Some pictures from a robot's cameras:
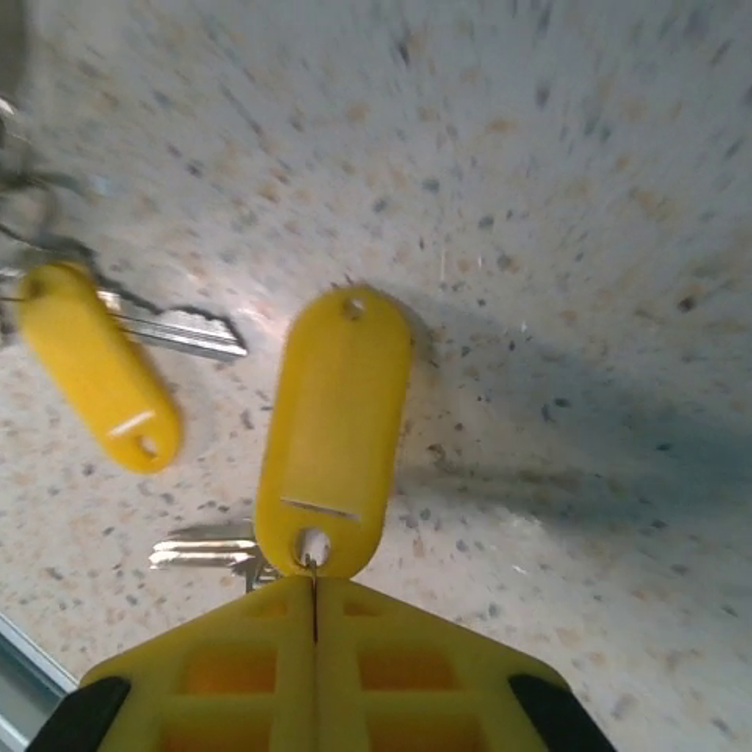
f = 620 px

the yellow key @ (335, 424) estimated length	4cm
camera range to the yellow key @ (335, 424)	10cm
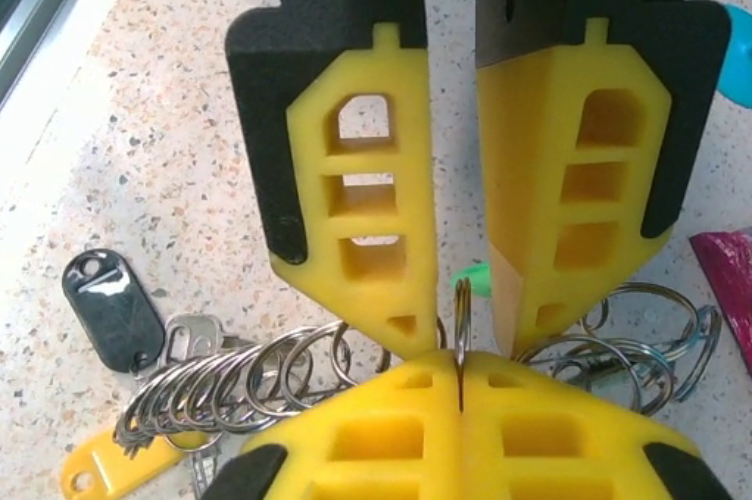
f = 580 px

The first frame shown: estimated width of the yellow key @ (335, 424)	2cm
